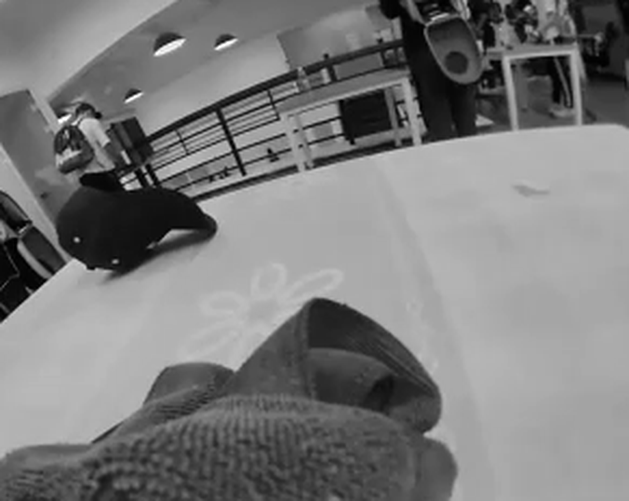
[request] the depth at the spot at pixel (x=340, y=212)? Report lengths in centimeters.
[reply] 42.7
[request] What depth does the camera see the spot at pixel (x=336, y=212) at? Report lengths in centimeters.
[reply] 43.2
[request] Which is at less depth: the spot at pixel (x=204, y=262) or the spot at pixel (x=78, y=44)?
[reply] spot at pixel (x=204, y=262)
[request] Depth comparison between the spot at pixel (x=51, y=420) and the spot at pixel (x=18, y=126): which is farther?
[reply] spot at pixel (x=18, y=126)
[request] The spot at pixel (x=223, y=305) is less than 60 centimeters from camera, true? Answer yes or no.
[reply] yes
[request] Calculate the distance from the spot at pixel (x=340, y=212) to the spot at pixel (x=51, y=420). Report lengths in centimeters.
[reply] 39.4
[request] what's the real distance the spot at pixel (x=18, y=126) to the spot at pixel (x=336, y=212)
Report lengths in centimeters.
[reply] 443.2
